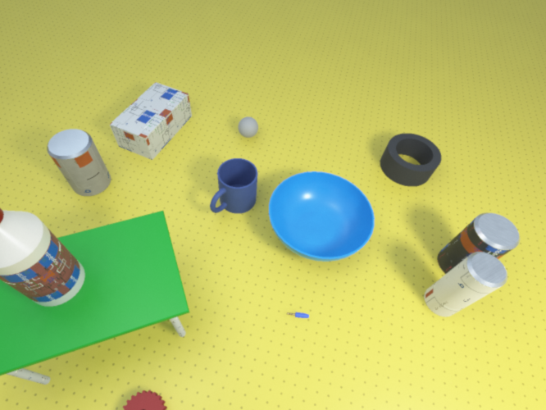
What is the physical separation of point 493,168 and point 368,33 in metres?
0.585

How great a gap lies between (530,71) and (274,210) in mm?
927

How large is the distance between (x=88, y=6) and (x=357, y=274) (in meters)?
1.153

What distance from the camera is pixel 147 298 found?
1.295 feet

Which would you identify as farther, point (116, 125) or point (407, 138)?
point (407, 138)

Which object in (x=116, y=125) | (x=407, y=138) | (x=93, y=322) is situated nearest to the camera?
(x=93, y=322)

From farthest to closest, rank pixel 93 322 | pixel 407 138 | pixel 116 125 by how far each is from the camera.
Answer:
pixel 407 138, pixel 116 125, pixel 93 322

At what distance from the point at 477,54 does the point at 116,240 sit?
1138 millimetres

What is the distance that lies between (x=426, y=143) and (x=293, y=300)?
44.8 cm

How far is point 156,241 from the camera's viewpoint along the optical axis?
44.2cm

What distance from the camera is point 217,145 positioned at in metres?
0.739

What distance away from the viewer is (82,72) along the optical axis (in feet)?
2.810

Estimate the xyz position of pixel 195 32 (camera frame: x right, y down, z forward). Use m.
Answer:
(-0.234, -0.517, 1.009)

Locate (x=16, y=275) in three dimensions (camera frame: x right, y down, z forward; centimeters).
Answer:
(-25.2, 7.0, 31.1)

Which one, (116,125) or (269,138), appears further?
(269,138)

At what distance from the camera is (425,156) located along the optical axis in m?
0.733

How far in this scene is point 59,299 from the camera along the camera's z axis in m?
0.374

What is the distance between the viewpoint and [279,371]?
0.477 metres

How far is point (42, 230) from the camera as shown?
0.320m

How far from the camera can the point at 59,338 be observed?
14.14 inches

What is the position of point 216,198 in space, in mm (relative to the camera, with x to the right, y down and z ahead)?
(-100, -12, 573)

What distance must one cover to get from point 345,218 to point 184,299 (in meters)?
0.354

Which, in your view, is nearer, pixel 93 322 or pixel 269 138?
pixel 93 322
